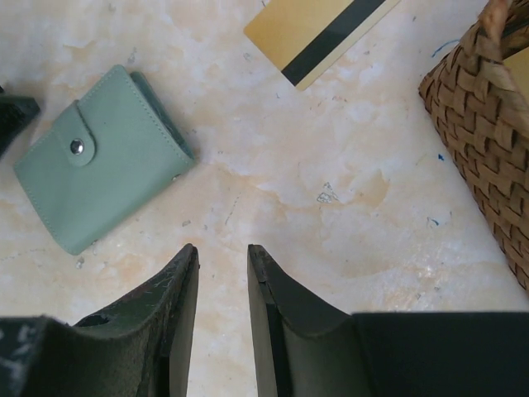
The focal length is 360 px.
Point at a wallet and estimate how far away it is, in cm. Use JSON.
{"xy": [112, 153], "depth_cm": 21.9}
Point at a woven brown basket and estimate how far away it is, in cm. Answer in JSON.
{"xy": [526, 193], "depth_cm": 13.0}
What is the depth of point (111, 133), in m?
0.218
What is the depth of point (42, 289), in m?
0.259
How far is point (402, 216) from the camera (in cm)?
19.4
